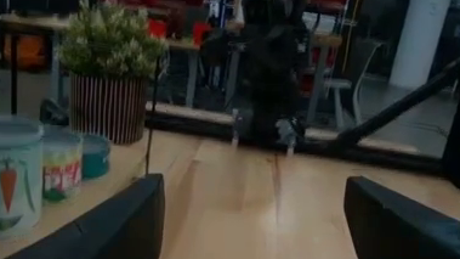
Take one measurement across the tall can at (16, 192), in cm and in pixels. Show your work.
Actual size ~ 10.3 cm
Edge pixels: (8, 117), (21, 235)
Apparent size = sqrt((21 - 8)**2 + (235 - 117)**2) = 119 px
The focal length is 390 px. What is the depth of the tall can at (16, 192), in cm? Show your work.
Distance = focal length * actual size / apparent size = 390 * 10.3 / 119 = 33.8 cm
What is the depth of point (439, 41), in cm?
482.9
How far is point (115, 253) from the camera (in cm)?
6.9
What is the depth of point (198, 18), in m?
3.40
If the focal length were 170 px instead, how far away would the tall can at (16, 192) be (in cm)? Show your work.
Distance = focal length * actual size / apparent size = 170 * 10.3 / 119 = 14.7 cm
